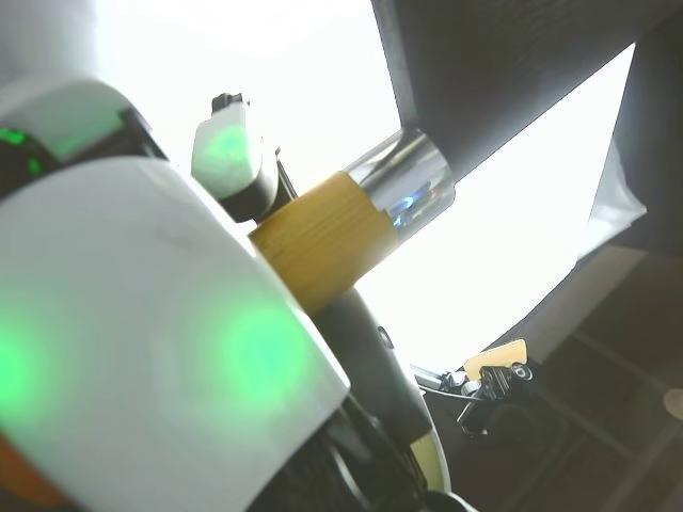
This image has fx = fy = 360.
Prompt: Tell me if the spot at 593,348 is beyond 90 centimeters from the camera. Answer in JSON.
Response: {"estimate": true}

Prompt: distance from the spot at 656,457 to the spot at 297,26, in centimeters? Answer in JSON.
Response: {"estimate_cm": 235.6}

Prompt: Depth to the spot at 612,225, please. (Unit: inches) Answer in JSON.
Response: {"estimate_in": 25.5}

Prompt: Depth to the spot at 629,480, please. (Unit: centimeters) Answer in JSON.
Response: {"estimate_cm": 169.8}

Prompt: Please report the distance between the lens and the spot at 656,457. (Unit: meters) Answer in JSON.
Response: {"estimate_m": 1.698}

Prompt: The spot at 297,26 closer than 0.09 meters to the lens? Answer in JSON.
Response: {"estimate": false}

